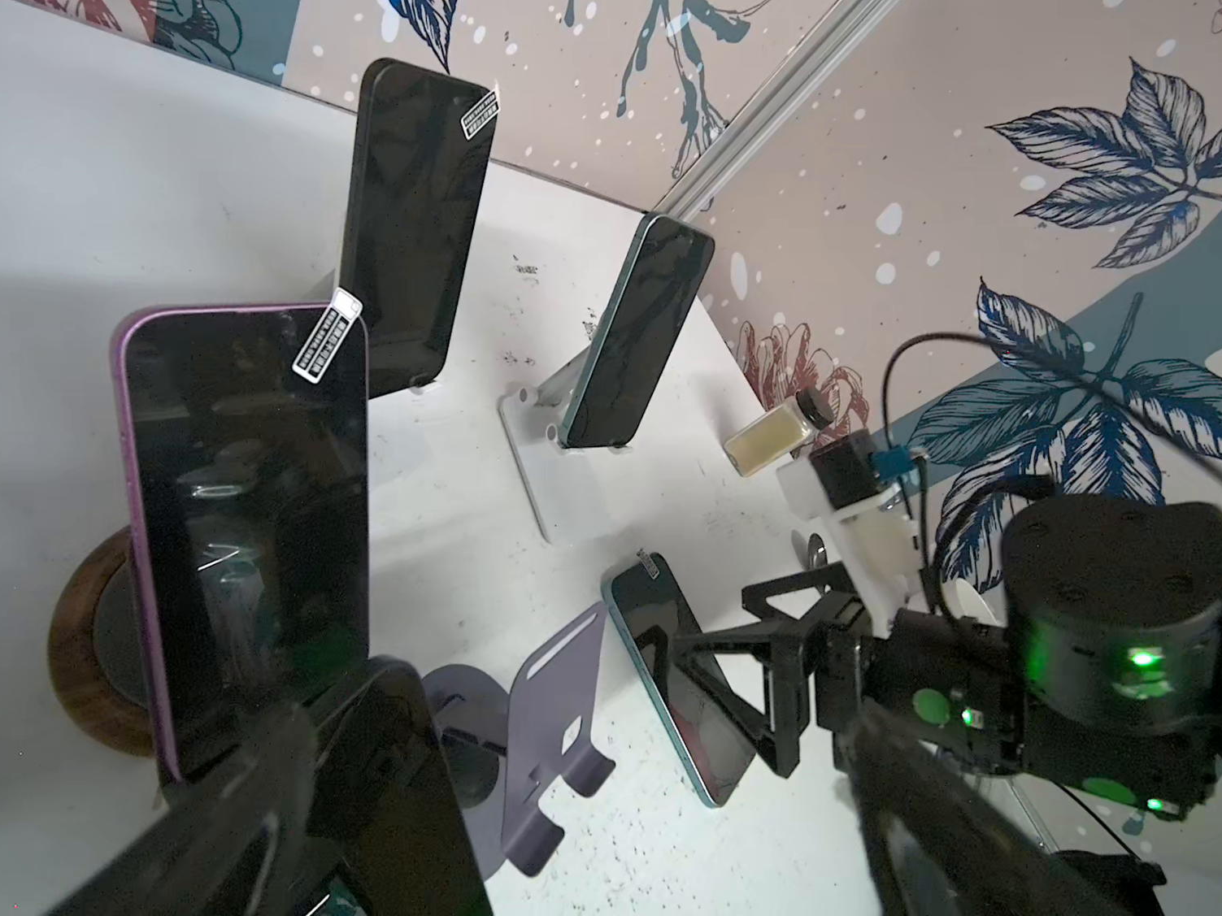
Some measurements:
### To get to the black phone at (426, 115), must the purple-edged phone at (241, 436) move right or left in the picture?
Right.

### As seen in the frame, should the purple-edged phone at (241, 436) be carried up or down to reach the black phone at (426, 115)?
Up.

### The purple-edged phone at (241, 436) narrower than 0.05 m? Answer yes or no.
No.

